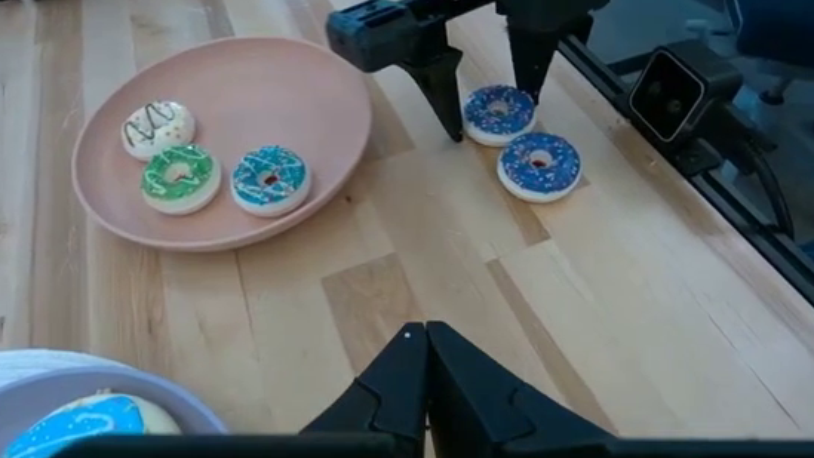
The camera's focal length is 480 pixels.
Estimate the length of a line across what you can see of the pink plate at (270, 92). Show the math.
True span ≈ 19.2 cm
Edge pixels: (78, 193), (367, 97)
Apparent span = √((367 - 78)² + (193 - 97)²) = 305 px
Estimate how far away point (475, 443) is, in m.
0.068
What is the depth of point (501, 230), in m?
0.284
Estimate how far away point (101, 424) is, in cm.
20.0
